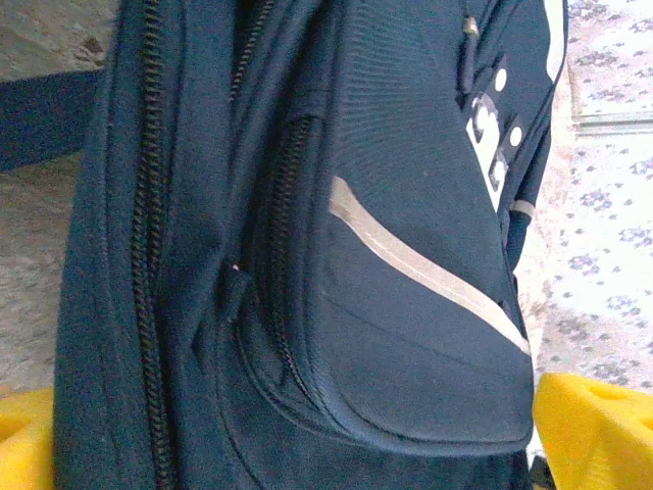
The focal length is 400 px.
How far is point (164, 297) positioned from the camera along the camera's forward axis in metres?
0.084

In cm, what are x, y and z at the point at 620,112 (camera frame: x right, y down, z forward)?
(50.6, -22.6, 67.6)

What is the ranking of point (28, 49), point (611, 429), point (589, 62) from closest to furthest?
point (611, 429) → point (28, 49) → point (589, 62)

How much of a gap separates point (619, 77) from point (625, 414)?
0.698m

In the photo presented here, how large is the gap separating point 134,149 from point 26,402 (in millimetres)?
52

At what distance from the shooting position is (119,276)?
2.93 inches

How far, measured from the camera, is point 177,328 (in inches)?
3.30

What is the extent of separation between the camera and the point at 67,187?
133mm

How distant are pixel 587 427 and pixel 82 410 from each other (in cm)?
9.3

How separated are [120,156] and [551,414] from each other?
102mm

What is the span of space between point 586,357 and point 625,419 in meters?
0.757

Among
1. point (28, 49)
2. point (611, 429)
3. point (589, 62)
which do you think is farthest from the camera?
point (589, 62)

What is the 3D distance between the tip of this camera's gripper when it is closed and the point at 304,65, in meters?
0.085

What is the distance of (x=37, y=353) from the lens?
0.133 meters

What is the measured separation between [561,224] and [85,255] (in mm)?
733

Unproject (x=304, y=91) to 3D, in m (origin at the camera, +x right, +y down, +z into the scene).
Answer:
(-0.005, -0.042, 0.108)

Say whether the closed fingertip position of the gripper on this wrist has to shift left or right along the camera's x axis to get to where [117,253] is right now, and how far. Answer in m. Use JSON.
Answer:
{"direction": "left", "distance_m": 0.041}

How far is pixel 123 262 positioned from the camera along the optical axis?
0.075 metres

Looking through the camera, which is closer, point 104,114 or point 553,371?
point 104,114

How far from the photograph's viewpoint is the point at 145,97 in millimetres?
78

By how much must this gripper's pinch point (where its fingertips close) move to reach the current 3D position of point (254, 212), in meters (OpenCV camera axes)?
(-0.021, -0.043, 0.016)

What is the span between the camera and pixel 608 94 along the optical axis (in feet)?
2.088

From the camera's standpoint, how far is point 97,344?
72 mm

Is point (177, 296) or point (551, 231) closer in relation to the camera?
point (177, 296)

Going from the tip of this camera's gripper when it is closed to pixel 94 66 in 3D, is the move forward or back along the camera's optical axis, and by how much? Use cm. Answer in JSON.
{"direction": "forward", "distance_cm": 4.0}

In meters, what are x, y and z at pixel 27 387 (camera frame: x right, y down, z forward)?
(-0.099, 0.048, 0.132)
